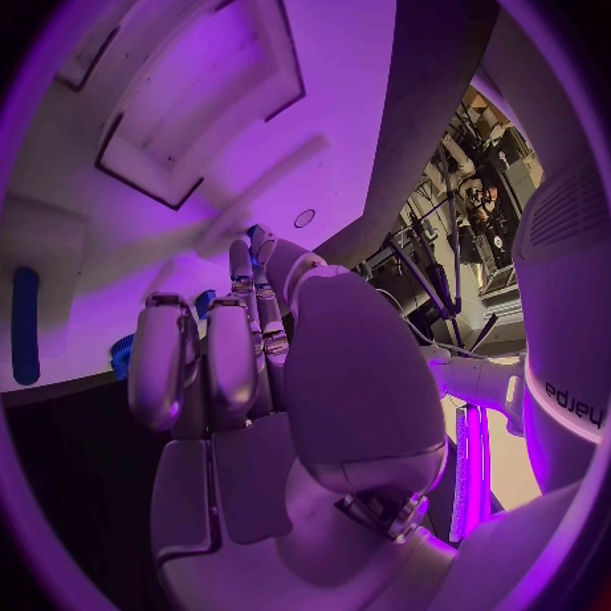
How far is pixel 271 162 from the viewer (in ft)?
0.306

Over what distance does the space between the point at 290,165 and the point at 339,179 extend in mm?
63

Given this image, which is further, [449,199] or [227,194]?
[449,199]

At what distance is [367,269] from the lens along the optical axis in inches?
50.42

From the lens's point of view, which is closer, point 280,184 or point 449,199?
point 280,184

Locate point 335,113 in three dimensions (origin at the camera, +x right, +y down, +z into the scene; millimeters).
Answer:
(19, -94, 84)

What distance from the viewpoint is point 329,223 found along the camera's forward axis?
21.3cm

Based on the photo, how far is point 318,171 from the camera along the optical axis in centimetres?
12.3

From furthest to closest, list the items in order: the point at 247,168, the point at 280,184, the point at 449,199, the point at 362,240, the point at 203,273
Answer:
the point at 449,199, the point at 362,240, the point at 203,273, the point at 280,184, the point at 247,168

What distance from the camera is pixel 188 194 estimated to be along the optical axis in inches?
2.43

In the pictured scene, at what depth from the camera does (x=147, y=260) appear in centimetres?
9.1

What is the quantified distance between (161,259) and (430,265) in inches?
34.00

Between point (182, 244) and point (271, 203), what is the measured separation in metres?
0.069

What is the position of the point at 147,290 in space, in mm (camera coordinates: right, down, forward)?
(-128, -10, 110)

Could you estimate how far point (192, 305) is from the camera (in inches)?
6.67

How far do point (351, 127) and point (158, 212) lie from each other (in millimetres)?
132

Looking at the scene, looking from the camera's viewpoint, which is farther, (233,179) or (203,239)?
(203,239)

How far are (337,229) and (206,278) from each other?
0.604 ft

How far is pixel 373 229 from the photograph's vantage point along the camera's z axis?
37.2 cm

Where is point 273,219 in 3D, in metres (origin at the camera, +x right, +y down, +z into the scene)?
(-0.026, -0.057, 0.140)

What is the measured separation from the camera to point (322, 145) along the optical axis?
0.336 feet

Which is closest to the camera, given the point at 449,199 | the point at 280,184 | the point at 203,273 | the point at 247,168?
the point at 247,168
